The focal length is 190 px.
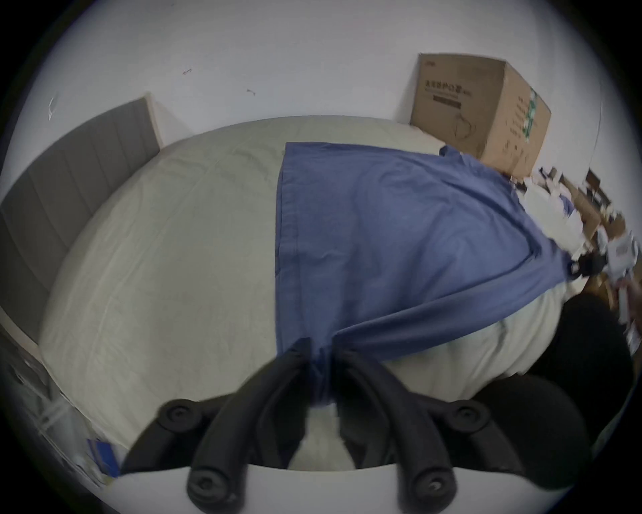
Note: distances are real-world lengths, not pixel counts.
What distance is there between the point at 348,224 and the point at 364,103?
3.357ft

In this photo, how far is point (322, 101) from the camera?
2.573ft

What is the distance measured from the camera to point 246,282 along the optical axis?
18.3 cm

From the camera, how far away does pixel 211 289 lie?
177mm

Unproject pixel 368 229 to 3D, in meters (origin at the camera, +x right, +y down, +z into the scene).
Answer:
(0.055, -0.033, 0.215)

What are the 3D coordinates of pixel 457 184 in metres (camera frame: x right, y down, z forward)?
(0.252, -0.136, 0.276)

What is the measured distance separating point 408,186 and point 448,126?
76.9 centimetres

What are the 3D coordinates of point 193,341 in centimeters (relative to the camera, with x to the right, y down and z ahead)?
(-11.9, 7.8, 14.0)

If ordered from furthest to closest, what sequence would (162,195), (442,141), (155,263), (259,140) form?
(442,141)
(259,140)
(162,195)
(155,263)

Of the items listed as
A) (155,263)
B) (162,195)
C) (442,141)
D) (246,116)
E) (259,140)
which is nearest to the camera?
(155,263)

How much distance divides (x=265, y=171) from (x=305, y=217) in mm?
176

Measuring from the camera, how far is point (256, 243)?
0.216 metres

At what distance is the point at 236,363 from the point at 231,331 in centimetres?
3.0

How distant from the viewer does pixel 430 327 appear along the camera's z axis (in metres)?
0.141

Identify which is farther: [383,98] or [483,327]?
[383,98]

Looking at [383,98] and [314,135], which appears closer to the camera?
[314,135]

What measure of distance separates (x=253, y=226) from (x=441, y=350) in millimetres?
255

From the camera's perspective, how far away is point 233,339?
5.75 inches

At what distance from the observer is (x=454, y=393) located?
113 millimetres

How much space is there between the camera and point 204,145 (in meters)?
0.527

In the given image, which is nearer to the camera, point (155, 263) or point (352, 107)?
point (155, 263)

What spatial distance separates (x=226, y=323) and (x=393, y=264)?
0.567 ft

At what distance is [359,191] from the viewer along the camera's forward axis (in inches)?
10.13
